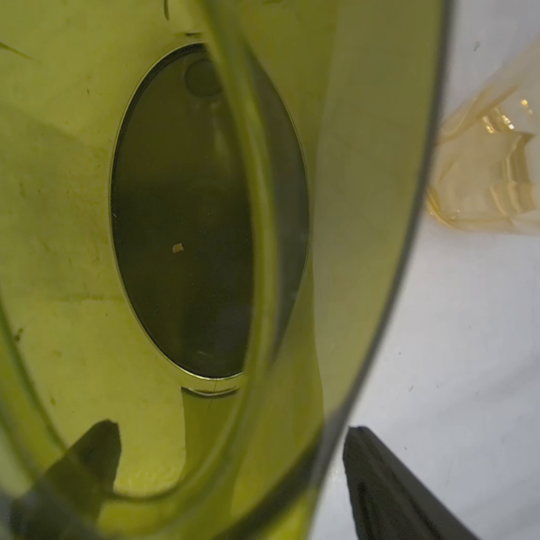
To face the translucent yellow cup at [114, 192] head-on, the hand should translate 7 cm left and 5 cm up.
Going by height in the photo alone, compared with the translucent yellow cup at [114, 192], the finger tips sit lower.
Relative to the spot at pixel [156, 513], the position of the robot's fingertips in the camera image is higher.
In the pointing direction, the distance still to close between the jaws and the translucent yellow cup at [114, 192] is 11 cm.
